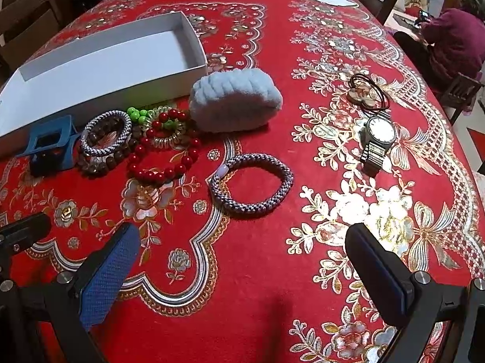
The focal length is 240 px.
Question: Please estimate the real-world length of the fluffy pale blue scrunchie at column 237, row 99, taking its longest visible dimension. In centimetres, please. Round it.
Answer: 8cm.

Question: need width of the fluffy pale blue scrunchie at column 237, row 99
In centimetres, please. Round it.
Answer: 6cm.

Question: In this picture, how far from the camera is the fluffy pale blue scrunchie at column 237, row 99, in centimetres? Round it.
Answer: 20cm.

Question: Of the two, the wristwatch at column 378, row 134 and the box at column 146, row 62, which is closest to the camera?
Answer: The wristwatch.

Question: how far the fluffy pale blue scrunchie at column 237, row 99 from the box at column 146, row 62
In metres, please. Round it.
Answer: 0.20m.

